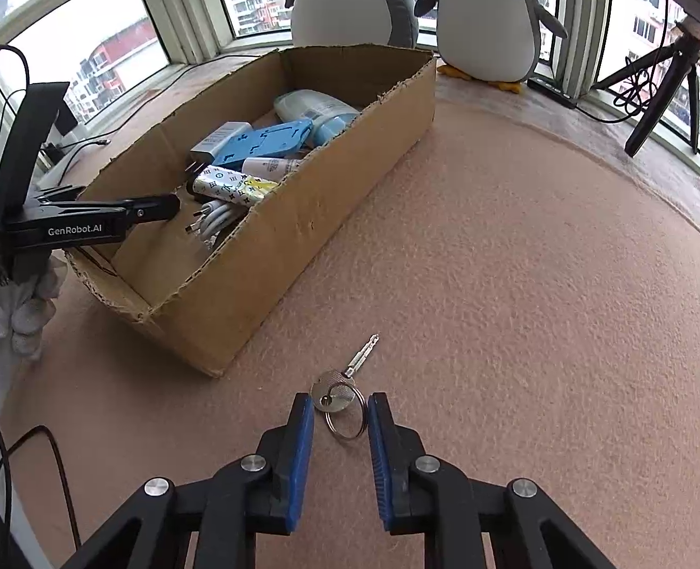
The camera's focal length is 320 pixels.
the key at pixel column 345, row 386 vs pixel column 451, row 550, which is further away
key at pixel column 345, row 386

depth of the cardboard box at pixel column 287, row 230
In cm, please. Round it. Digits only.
14

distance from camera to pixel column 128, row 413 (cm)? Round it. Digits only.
14

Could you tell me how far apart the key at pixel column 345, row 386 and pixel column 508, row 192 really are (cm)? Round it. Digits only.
16

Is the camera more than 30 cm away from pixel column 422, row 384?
No.

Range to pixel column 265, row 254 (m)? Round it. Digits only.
0.13

